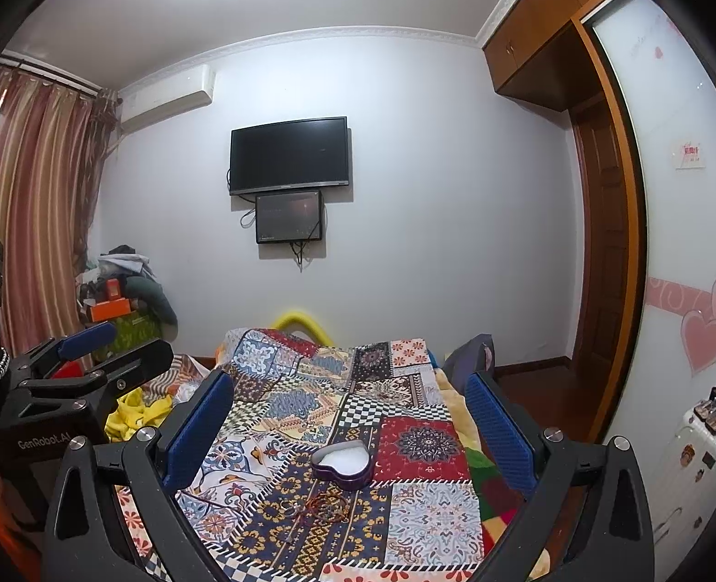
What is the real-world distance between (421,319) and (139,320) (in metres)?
1.821

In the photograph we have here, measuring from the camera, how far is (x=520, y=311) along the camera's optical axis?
68.44 inches

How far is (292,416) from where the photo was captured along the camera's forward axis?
1.783ft

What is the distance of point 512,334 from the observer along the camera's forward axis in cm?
176.5

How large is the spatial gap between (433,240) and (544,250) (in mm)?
862

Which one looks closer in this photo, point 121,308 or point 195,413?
point 195,413

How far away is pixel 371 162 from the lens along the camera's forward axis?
1.569 meters

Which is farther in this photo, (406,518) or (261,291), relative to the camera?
(261,291)

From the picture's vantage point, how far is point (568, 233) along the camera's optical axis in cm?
164.6

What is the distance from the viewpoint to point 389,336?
1737mm

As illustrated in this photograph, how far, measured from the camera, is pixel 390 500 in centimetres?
31.6

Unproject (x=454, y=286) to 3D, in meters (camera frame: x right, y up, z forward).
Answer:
(0.600, 0.028, 1.698)

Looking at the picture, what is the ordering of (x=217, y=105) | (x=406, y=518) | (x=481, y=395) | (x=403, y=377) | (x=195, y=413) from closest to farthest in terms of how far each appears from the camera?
(x=195, y=413), (x=481, y=395), (x=406, y=518), (x=403, y=377), (x=217, y=105)

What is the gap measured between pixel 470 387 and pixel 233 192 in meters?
1.727

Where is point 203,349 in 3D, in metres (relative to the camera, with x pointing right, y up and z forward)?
(-1.076, -0.410, 1.741)

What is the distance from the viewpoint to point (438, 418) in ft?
1.868

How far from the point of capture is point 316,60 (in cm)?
143.3

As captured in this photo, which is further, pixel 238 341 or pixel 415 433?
pixel 238 341

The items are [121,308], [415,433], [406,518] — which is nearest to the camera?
[406,518]

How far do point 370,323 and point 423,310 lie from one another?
339 mm

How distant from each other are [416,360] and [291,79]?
1838 millimetres

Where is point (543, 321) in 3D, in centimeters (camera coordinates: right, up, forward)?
(137.7, -22.0, 175.8)

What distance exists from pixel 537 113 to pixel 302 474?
96.09 inches
